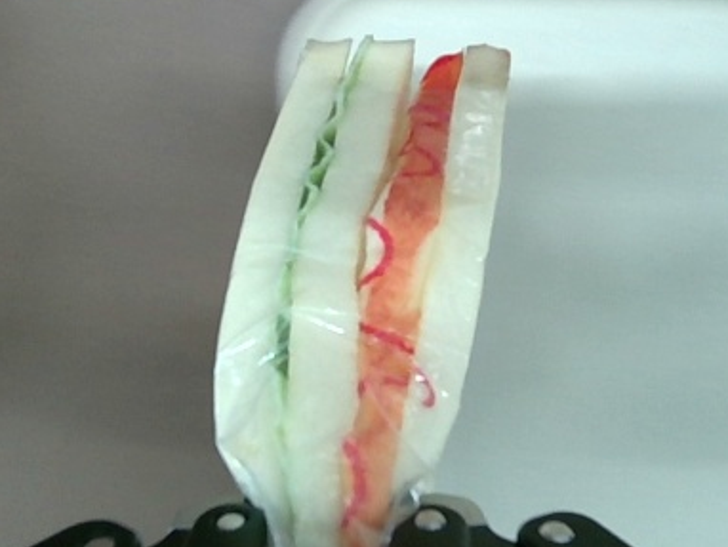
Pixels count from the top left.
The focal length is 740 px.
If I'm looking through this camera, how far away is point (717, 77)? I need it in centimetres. 24.3cm
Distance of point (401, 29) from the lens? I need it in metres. 0.247m
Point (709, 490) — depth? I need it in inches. 11.8in
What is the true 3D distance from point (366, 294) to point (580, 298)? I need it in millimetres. 172mm
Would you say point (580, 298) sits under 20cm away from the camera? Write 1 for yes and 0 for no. 0
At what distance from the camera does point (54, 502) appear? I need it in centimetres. 33.4cm
